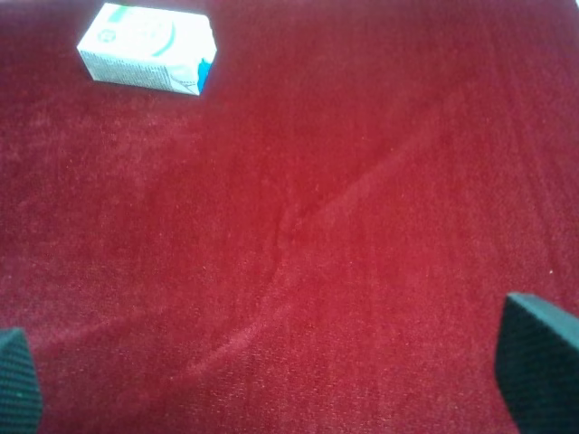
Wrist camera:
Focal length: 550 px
In this picture, how far from the camera is point x=19, y=59? A rough figure will do. Tell me briefly.
Answer:
Close to 539 millimeters.
Which is the closer of the two, point x=540, y=290 or point x=536, y=110? Tell me briefly.
Answer:
Going with point x=540, y=290.
How far back from point x=446, y=310 is point x=507, y=135 along the optical axis? A rough figure will do. Answer in a sentence.
Answer:
Depth difference is 87 millimeters.
Point x=336, y=272 — depth? A rough figure will do. Tell me briefly.
Answer:
About 400 millimeters.
Are the camera and point x=362, y=306 more than 200 millimeters apart?
Answer:
yes
